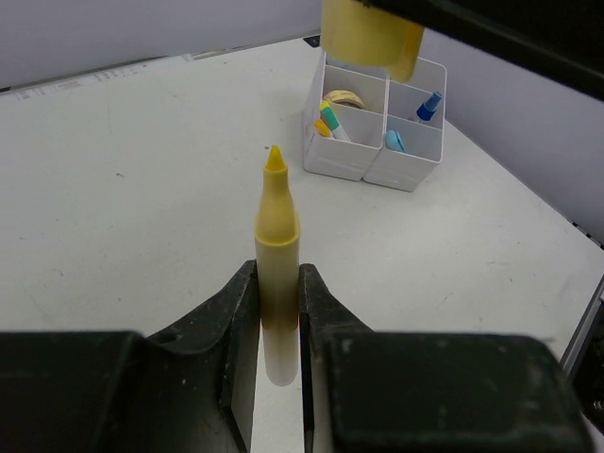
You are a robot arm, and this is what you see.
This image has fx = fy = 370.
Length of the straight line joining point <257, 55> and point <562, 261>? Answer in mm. 631 millimetres
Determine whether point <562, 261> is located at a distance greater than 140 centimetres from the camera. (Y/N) N
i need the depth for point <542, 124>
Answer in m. 0.669 metres
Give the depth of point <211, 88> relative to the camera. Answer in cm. 59.3 centimetres
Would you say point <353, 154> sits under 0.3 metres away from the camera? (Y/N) N
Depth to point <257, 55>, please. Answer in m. 0.679 metres
